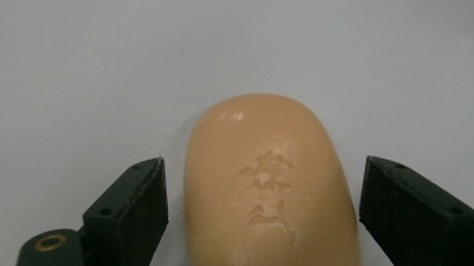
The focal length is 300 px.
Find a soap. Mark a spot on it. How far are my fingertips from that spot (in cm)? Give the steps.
Where the fingertips would meet: at (258, 179), depth ≈ 11.4 cm
Soap: at (272, 214), depth ≈ 9.4 cm
Ahead = object depth − fingertip depth = 9.4 − 11.4 = -2.0 cm
Right of the fingertips ≈ 0.3 cm
Down from the fingertips ≈ 1.0 cm
Total distance = √(ahead² + right² + down²) = √((-2.0)² + 0.3² + 1.0²) = 2.3 cm
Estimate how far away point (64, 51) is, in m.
0.151
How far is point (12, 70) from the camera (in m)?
0.146
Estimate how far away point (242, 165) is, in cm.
10.1
